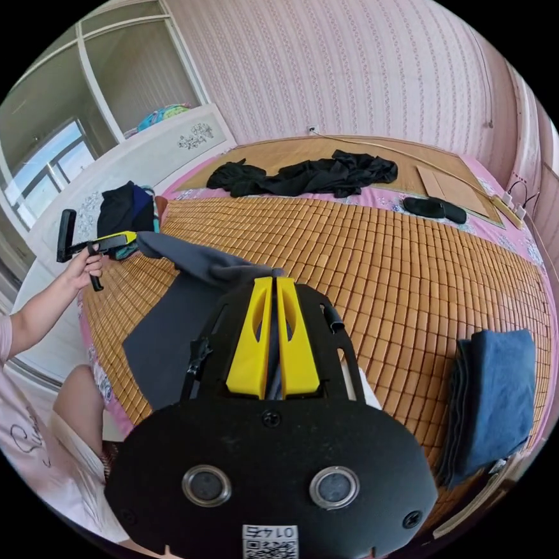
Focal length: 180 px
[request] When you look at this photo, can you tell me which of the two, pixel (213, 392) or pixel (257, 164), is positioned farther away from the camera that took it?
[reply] pixel (257, 164)
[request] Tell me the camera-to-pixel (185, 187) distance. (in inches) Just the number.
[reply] 39.5
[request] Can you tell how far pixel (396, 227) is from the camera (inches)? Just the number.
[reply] 15.9
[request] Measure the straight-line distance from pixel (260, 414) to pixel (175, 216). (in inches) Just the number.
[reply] 36.5
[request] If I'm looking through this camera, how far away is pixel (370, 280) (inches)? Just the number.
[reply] 13.4
